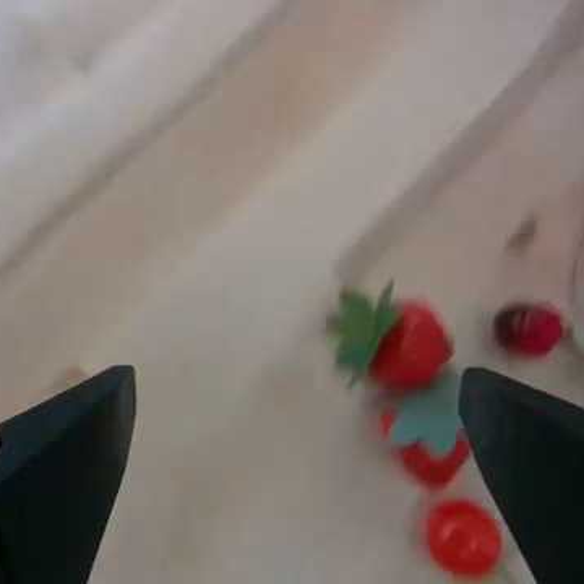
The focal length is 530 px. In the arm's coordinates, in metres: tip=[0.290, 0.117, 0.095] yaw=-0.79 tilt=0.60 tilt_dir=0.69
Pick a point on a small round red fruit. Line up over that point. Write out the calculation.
Small round red fruit: pixel (463, 534)
Where the gripper would land: (265, 408)
Gap right in the image ≈ 0.065 m
Gap up in the image ≈ -0.042 m
Image right, in the arm's axes = (cos(yaw), sin(yaw)) = (cos(-0.79), sin(-0.79)) = (0.704, -0.710)
Image up, in the arm's axes = (-sin(yaw), cos(yaw)) = (0.710, 0.704)
Move = gap right · image right + gap up · image up = 0.065 · (0.704, -0.710) + (-0.042) · (0.710, 0.704) = (0.016, -0.076) m
Target = tip + move = (0.290, 0.117) + (0.016, -0.076) = (0.306, 0.041) m
Length of the move = √(0.016² + (-0.076)²) = 0.078 m
Lined up to begin with (within 0.02 m)? 0.078 ≥ 0.02, so no
